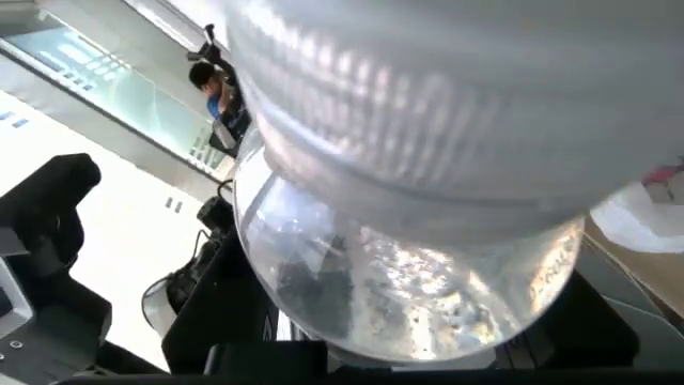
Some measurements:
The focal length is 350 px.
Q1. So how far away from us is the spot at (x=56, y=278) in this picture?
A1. That's 11 inches.

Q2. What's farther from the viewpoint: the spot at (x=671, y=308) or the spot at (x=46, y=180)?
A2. That's the spot at (x=671, y=308).

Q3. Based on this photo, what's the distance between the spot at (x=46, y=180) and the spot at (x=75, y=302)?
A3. About 4 inches, straight-line.

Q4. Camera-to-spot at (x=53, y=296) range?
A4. 11 inches from the camera.

